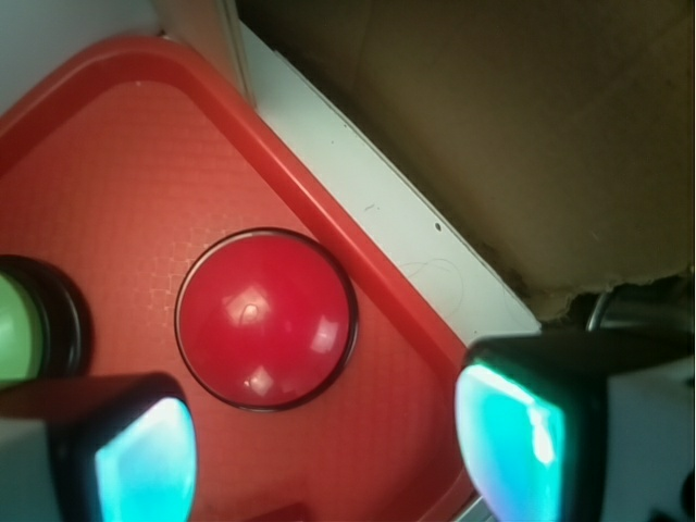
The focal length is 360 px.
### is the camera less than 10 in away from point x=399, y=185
Yes

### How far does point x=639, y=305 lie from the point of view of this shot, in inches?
5.9 in

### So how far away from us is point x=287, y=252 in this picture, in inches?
6.0 in

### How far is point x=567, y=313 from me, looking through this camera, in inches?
7.0 in

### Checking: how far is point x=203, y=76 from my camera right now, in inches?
6.7 in

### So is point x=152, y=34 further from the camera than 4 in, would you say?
Yes

